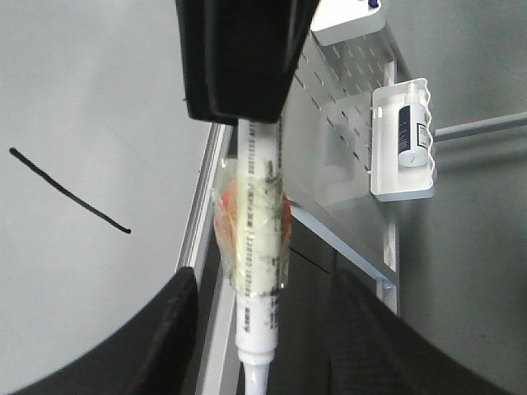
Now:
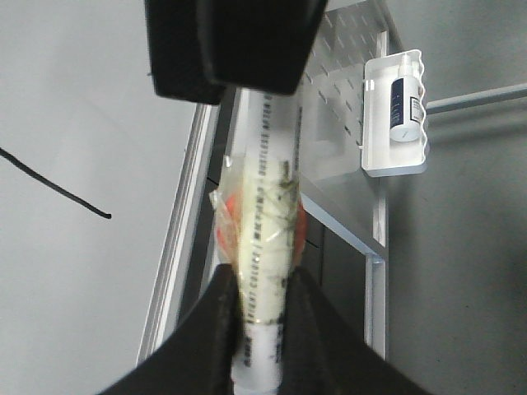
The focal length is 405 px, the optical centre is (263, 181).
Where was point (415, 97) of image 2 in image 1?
[422, 123]
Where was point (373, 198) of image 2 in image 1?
[383, 223]
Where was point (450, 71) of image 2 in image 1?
[458, 99]
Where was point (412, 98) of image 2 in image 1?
[418, 124]
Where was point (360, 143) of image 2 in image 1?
[369, 168]
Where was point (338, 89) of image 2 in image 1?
[345, 116]
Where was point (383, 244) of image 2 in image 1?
[393, 269]
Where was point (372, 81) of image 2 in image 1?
[380, 108]
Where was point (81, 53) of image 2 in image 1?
[106, 82]
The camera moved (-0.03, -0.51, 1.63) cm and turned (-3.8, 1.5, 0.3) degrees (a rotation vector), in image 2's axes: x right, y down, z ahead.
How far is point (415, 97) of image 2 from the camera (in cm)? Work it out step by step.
Same point in image 1: (422, 123)
Lens distortion: small
Without the rotation = (422, 123) rotated by (3.8, -1.5, -0.3) degrees = (411, 95)
Disparity in x = 411 − 415 = -4 px, too small to triangulate
Depth ≈ 57.5 cm
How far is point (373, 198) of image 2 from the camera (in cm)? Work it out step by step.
Same point in image 1: (383, 223)
Lens distortion: small
Without the rotation = (383, 223) rotated by (3.8, -1.5, -0.3) degrees = (371, 195)
Disparity in y = 195 − 198 = -3 px, too small to triangulate
Depth ≈ 61.6 cm
